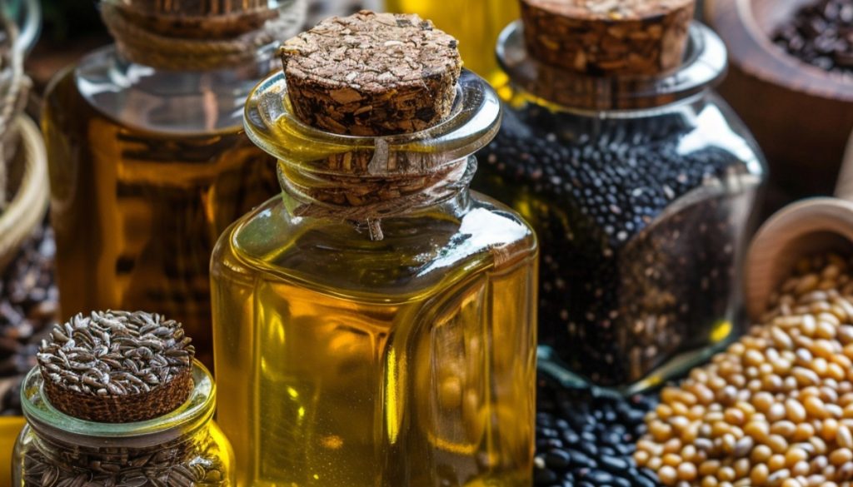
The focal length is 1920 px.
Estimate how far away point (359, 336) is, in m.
0.392
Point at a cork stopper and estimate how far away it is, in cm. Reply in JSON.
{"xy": [371, 73], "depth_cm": 38.5}
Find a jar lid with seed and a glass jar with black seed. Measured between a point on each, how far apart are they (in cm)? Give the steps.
Jar lid with seed: at (117, 366), depth: about 38.0 cm
Glass jar with black seed: at (627, 211), depth: about 47.3 cm
Difference across the image: about 11.5 cm
Depth difference = 47.3 - 38.0 = 9.3 cm
Total distance = sqrt(difference across the image^2 + depth difference^2) = sqrt(11.5^2 + 9.3^2) = 14.8 cm
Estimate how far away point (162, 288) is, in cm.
46.7
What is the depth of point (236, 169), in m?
0.456
